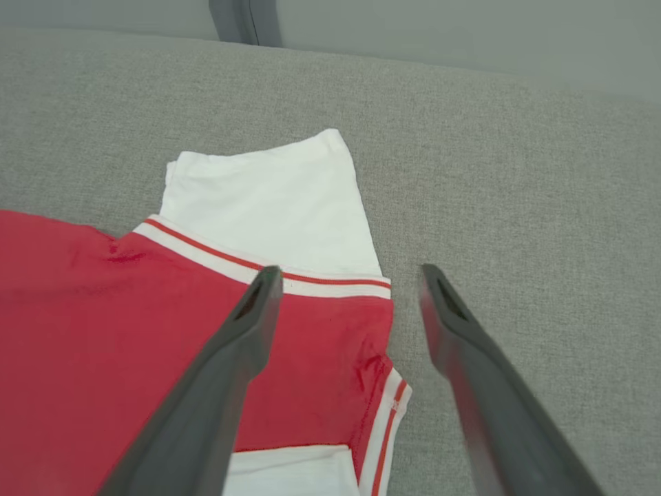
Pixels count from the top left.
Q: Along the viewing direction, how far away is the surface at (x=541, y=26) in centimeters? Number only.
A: 49.5
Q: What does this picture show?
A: A gripper is held over a red piece of fabric with white-striped edges and some white cloth, lying on a grey textured surface.
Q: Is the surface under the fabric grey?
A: Yes, it's grey.
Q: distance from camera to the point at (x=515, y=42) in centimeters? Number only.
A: 52.5
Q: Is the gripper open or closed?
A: It is open.
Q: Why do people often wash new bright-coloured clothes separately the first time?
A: The dye can run and stain other clothes in the same wash.
